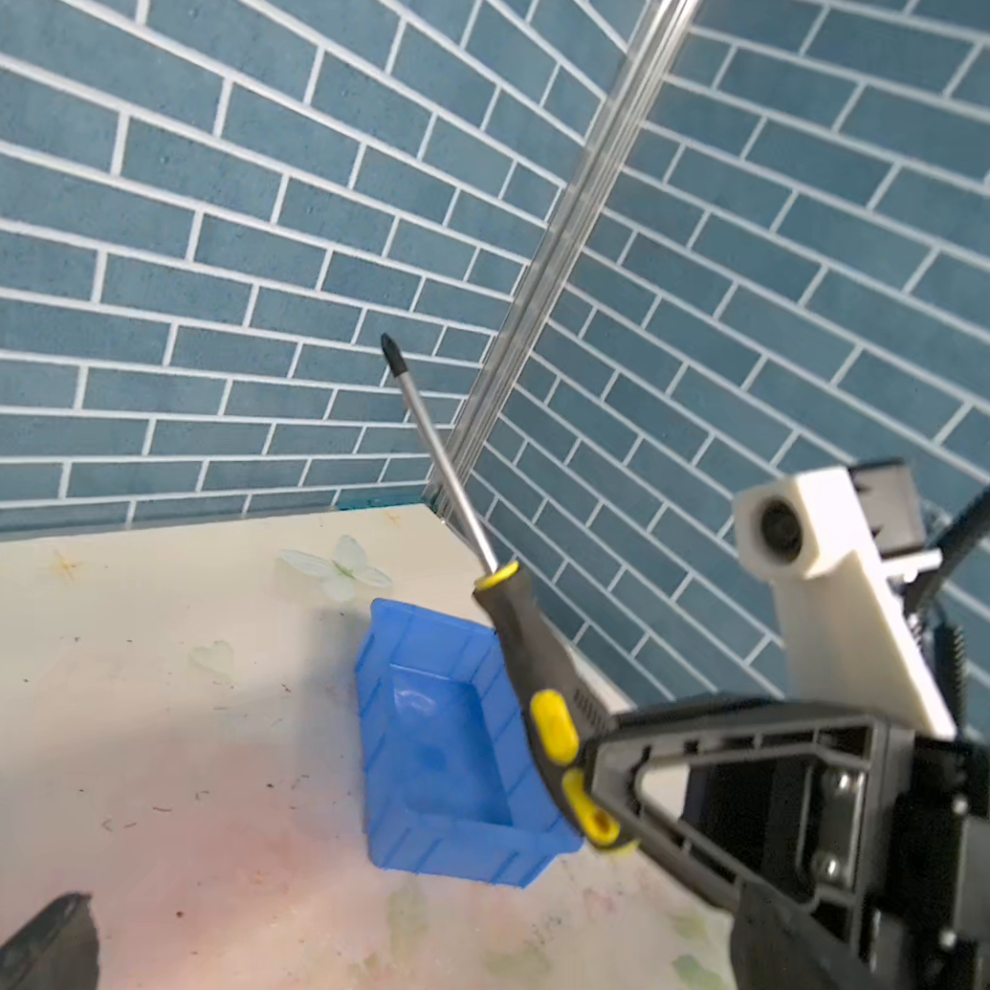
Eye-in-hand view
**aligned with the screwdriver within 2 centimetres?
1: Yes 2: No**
2

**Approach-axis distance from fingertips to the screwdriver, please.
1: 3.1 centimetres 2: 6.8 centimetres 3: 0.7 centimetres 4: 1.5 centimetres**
2

